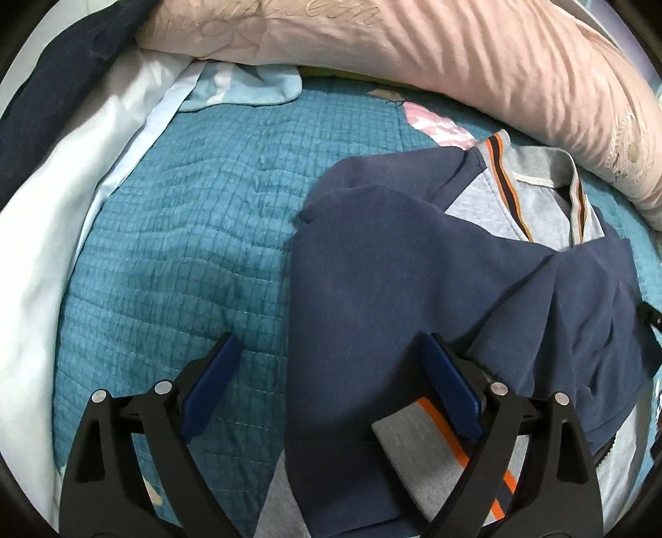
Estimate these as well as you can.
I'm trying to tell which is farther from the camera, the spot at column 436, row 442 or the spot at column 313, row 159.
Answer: the spot at column 313, row 159
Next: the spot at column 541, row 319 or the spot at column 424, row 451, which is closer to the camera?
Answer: the spot at column 424, row 451
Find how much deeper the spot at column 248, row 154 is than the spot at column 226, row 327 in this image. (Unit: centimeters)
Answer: It's 4.9 centimeters farther away.
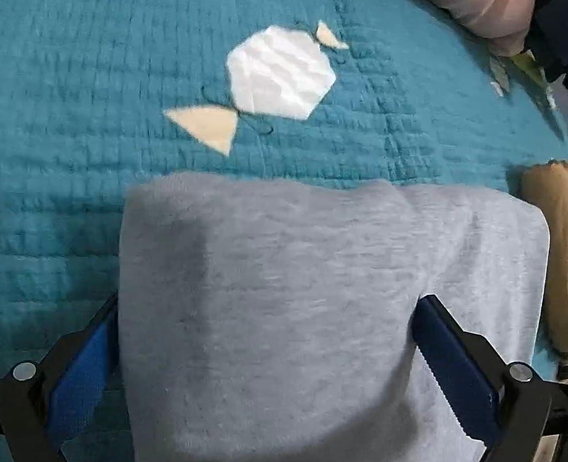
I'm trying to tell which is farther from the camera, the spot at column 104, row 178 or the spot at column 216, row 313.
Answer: the spot at column 104, row 178
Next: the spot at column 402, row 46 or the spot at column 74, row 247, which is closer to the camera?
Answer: the spot at column 74, row 247
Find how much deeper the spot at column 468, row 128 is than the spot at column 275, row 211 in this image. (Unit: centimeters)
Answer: It's 23.2 centimeters farther away.
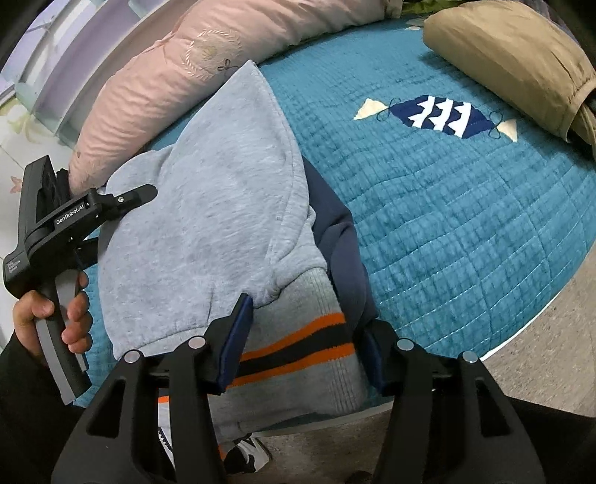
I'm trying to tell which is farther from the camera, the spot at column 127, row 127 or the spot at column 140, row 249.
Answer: the spot at column 127, row 127
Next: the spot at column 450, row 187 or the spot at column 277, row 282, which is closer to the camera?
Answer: the spot at column 277, row 282
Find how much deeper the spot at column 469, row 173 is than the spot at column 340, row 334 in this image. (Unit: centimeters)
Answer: It's 3.6 centimeters farther away.
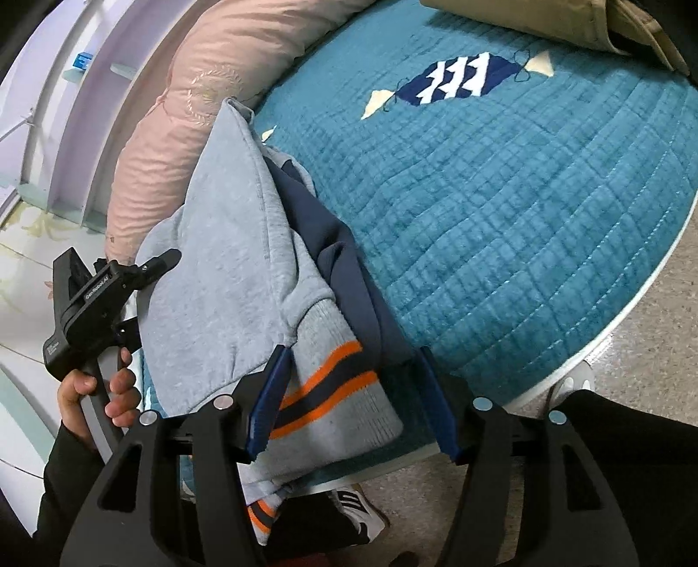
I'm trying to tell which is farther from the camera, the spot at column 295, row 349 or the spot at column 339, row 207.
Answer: the spot at column 339, row 207
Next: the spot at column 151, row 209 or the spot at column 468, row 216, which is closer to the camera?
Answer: the spot at column 468, row 216
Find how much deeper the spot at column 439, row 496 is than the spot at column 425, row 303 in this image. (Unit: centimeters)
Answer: It's 31.5 centimeters farther away.
